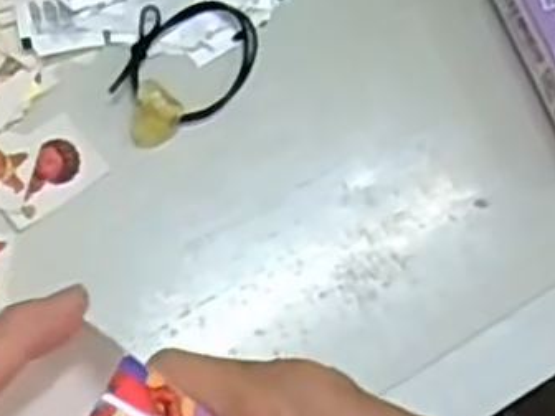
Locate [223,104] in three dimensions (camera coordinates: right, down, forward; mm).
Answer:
(-20, -39, 423)

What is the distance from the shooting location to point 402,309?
40.3 centimetres

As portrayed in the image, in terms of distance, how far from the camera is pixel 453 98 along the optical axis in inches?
17.09

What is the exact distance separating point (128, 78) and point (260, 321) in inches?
4.16

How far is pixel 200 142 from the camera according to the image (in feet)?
1.372

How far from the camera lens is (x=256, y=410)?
29.8 cm

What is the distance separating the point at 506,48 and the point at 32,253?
0.650 feet

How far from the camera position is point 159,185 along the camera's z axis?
411mm

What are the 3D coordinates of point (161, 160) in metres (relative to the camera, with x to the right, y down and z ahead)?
(-0.043, -0.017, 0.413)

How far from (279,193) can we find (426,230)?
0.055 m

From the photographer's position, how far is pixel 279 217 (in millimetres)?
412

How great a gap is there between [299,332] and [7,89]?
14.1cm

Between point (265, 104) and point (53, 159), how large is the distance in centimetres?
8.2

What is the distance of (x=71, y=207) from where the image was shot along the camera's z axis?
1.318 feet

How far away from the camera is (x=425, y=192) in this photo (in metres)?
0.420

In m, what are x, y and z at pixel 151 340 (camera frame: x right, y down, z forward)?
(-0.044, 0.046, 0.389)

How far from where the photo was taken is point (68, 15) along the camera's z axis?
426mm

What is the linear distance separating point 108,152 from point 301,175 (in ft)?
0.237
